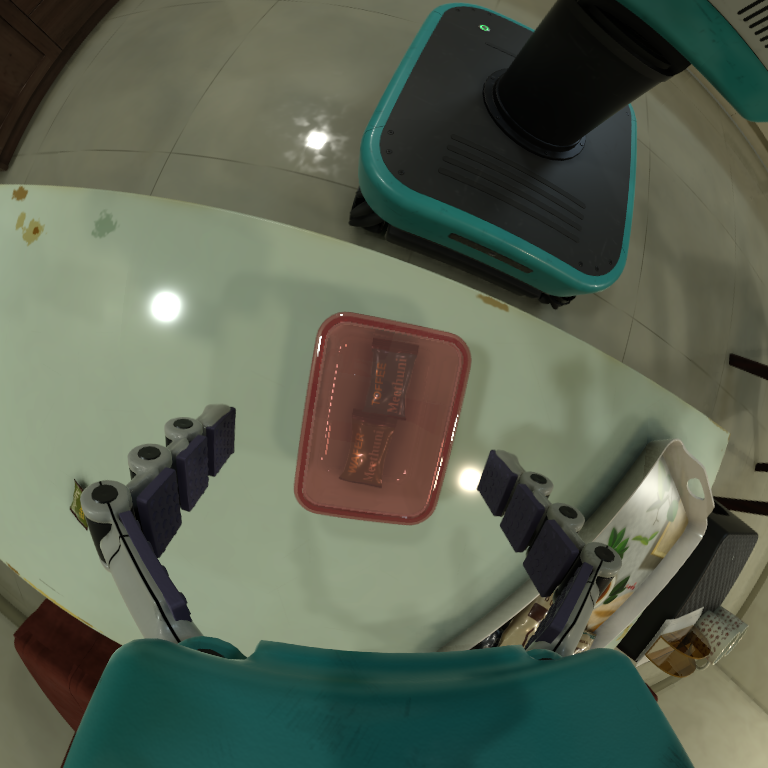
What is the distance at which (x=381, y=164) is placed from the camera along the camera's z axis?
384 mm

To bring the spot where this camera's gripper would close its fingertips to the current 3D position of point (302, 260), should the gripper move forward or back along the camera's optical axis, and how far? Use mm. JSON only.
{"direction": "forward", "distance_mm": 77}

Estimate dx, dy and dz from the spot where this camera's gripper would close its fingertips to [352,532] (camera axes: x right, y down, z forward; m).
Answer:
(-0.017, 0.091, 0.111)

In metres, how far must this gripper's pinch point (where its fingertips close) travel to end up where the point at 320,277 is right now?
0.137

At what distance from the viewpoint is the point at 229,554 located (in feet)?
0.820

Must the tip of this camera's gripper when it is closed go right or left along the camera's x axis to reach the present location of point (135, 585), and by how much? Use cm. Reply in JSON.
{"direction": "left", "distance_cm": 4.2}

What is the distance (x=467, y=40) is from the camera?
35.4cm

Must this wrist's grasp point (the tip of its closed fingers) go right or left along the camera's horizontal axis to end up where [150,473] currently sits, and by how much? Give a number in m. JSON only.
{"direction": "left", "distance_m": 0.057}

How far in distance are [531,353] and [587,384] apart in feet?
0.223

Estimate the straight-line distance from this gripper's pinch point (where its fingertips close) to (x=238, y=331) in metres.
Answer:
0.142

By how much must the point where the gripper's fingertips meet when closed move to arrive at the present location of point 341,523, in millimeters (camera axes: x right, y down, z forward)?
(-25, 82, 109)

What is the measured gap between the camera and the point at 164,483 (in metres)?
0.077

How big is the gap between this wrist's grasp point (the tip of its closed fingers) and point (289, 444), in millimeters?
114

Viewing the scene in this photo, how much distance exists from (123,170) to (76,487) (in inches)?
30.22

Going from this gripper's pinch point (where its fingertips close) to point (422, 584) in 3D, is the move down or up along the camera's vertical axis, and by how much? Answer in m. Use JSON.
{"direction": "down", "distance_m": 0.155}

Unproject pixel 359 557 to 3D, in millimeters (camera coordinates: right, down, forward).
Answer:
(-21, 148, 262)

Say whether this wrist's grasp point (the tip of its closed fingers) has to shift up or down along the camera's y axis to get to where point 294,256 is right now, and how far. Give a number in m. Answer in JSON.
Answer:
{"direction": "up", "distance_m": 0.121}

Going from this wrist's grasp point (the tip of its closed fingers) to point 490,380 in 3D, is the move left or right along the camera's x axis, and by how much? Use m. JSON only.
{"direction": "right", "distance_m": 0.091}

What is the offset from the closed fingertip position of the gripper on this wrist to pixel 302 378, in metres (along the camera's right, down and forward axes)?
(-0.049, -0.035, 0.089)

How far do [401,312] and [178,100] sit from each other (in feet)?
2.884
